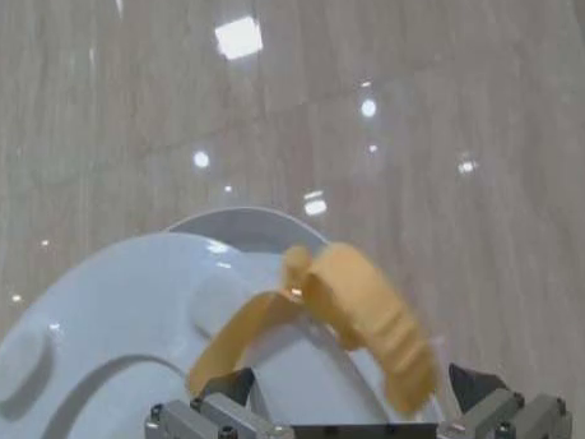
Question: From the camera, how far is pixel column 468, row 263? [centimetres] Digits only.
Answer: 53.8

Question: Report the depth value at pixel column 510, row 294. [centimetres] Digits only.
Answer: 51.5

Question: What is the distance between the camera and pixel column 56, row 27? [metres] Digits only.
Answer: 0.820

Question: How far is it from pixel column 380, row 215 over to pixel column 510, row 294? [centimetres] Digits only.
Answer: 19.3

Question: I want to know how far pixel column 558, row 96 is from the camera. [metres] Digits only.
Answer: 0.553

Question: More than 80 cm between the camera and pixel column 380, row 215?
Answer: No.

